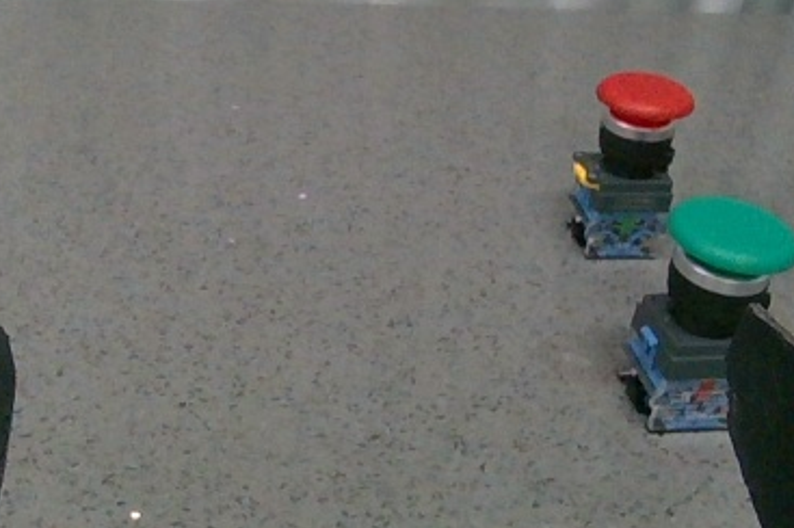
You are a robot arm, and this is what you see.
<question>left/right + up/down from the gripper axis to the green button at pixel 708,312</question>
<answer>right 12.7 centimetres / down 10.5 centimetres</answer>
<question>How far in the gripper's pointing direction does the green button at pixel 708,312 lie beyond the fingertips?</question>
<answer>approximately 13.3 centimetres</answer>
